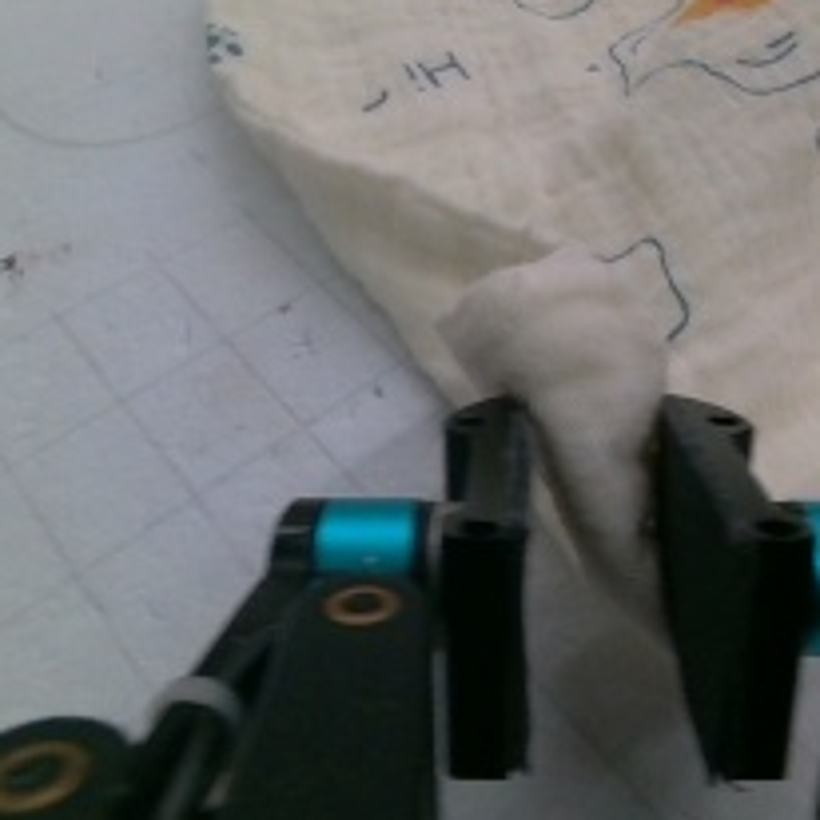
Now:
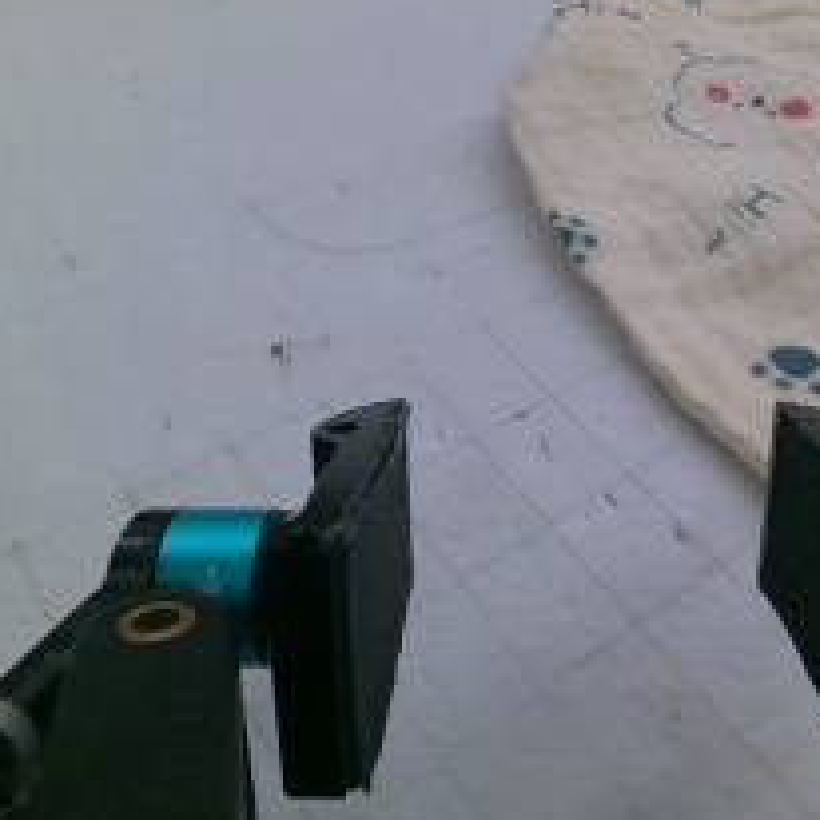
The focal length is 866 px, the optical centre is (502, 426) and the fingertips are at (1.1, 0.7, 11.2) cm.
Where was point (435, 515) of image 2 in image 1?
[175, 427]
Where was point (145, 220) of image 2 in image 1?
out of view
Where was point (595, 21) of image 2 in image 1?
out of view
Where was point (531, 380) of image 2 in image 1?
[297, 268]
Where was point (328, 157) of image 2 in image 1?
[86, 42]
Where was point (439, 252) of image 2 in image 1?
[206, 137]
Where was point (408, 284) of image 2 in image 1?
[167, 175]
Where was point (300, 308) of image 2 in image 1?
[41, 213]
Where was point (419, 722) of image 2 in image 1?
[134, 658]
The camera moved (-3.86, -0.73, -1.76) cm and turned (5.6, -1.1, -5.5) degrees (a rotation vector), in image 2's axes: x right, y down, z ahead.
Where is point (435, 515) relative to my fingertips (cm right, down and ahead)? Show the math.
In image 1: (175, 427)
Lens distortion: small
Without the rotation = (175, 427) rotated by (-5.6, 1.1, 5.5) degrees = (190, 481)
Disparity in x = 190 - 435 = -245 px
Pixels from centre = 190 - 502 = -312 px
Depth = (focal length * move right - pixels from centre * move ahead) / disparity = (866 * (-3.86) - (-312) * (-1.76)) / (-245) = (-3342.76 - 549.12) / (-245) = -3891.88 / (-245) = 15.9 cm
Right of the camera = (x - centre x) * depth / focal length = (435 - 502) * 15.9 / 866 = -1.2 cm
Down from the camera = (y - centre y) * depth / focal length = (515 - 426) * 15.9 / 866 = 1.6 cm
From the fingertips = (right, down, depth) - fingertips = (-1.2, 1.6, 15.9) - (1.1, 0.7, 11.2) = (-2.3, 0.9, 4.7) cm
Would the fingertips close on that exact spot? no
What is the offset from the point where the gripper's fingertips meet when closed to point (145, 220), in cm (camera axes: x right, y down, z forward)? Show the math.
In image 1: out of view, so can't triangulate
Depth by eye ≈ 20.5 cm
Right of the camera = (x - centre x) * depth / focal length = (145 - 502) * 20.5 / 866 = -8.5 cm
Down from the camera = (y - centre y) * depth / focal length = (220 - 426) * 20.5 / 866 = -4.9 cm
From the fingertips = (right, down, depth) - fingertips = (-8.5, -4.9, 20.5) - (1.1, 0.7, 11.2) = (-9.6, -5.6, 9.3) cm
Would the fingertips close on that exact spot? no
